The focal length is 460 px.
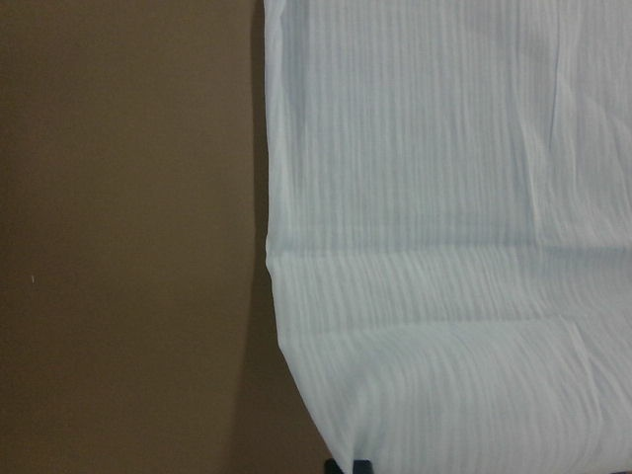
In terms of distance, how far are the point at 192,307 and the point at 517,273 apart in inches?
6.74

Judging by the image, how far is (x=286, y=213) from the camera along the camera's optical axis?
231mm

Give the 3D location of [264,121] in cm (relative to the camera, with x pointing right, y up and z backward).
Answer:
(-2.6, 6.0, -23.3)

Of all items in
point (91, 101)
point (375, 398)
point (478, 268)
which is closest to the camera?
point (375, 398)

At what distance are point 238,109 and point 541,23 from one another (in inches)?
7.04

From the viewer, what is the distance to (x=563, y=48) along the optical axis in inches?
10.28

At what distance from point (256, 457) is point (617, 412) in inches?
6.78

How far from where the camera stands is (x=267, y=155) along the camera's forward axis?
0.761 ft

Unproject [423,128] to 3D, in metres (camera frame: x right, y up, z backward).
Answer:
(0.057, 0.059, -0.245)

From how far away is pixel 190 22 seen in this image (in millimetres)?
229

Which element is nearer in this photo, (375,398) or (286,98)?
(375,398)

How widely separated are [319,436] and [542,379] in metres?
0.110

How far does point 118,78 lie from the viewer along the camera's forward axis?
0.730ft

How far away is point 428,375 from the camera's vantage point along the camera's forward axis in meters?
0.192

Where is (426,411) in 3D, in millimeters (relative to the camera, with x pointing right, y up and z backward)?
(43, -68, -181)

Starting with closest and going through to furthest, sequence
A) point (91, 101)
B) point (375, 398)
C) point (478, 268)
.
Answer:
point (375, 398) → point (91, 101) → point (478, 268)

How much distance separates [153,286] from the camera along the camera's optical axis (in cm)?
22.0

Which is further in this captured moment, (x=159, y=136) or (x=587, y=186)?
(x=587, y=186)

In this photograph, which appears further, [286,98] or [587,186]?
[587,186]

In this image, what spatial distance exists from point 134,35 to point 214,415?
189 millimetres

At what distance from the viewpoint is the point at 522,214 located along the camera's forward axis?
25.0 centimetres

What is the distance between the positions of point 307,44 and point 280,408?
0.607 ft

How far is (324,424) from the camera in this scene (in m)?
0.172
